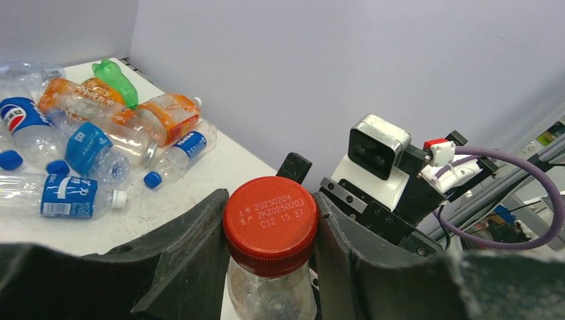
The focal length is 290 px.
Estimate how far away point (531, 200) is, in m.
0.649
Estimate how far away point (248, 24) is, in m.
0.719
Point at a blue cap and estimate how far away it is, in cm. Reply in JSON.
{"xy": [12, 160], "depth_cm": 46.4}
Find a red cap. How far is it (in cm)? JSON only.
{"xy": [271, 217], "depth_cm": 11.9}
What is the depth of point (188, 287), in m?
0.081
